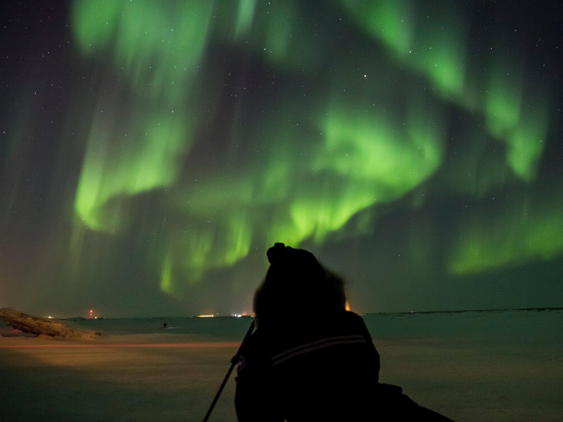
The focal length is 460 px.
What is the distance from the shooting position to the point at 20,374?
10.3m

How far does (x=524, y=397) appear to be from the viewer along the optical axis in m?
6.23

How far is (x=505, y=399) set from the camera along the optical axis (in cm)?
618

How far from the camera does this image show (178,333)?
3309cm

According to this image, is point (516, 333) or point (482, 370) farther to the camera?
point (516, 333)

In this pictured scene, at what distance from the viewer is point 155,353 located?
15951 millimetres

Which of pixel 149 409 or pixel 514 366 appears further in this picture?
pixel 514 366

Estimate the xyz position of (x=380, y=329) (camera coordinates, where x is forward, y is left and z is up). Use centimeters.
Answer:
(3243, -729, -871)

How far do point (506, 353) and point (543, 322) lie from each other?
2135 centimetres

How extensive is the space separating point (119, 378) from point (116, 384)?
0.81 metres

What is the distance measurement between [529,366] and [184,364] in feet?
27.7

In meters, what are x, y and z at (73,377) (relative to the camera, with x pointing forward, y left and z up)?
(9.71, 4.24, -3.46)

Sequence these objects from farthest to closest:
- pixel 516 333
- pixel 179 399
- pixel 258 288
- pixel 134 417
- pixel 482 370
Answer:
pixel 516 333, pixel 482 370, pixel 179 399, pixel 134 417, pixel 258 288

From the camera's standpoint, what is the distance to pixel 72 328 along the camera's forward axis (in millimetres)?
23484

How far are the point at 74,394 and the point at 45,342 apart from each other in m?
15.2

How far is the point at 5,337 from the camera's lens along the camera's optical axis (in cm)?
2257

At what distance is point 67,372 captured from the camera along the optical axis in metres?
10.6

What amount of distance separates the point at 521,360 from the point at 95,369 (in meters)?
10.2

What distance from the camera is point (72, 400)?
715 cm

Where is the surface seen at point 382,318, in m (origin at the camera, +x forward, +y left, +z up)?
(71.46, -16.37, -17.43)

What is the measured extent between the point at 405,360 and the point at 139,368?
6690mm

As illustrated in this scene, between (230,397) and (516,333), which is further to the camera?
(516,333)

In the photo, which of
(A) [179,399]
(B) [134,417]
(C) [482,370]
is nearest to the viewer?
(B) [134,417]
